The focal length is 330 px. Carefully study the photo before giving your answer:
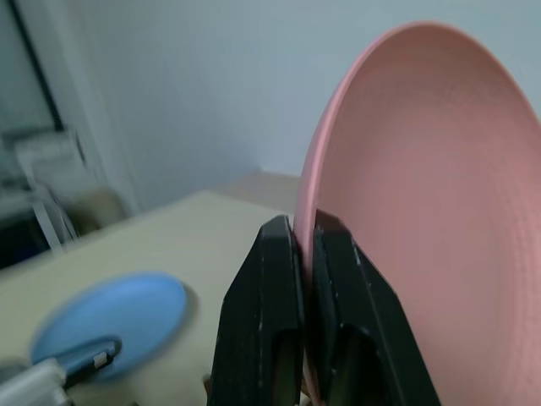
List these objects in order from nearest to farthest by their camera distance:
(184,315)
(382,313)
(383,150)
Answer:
(382,313) → (383,150) → (184,315)

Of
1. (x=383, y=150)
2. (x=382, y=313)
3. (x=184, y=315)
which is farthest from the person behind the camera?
(x=184, y=315)

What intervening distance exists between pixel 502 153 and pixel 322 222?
0.487 feet

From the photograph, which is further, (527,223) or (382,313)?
(527,223)

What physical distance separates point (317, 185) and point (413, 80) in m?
0.091

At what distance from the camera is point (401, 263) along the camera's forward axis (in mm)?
138

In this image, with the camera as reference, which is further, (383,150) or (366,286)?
(383,150)

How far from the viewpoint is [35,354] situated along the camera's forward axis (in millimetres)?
391

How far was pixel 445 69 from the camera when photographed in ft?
0.482

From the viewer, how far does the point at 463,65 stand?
0.149m

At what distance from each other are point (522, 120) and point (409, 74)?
0.079 metres

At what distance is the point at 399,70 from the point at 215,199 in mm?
726

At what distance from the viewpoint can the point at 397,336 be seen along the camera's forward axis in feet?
0.197

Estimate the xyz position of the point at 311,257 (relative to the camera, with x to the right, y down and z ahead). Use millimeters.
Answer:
(10, 12, 76)

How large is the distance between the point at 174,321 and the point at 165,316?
0.026 m

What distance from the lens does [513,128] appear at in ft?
0.560

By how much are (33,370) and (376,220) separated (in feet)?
0.669

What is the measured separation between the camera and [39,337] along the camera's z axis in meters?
0.414

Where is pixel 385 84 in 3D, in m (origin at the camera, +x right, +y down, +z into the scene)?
(0.046, -0.046, 0.129)

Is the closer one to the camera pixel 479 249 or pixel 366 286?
pixel 366 286

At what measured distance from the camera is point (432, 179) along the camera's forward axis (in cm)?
15.6

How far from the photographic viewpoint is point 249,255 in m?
0.072

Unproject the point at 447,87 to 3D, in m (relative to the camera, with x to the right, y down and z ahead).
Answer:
(0.083, -0.054, 0.153)
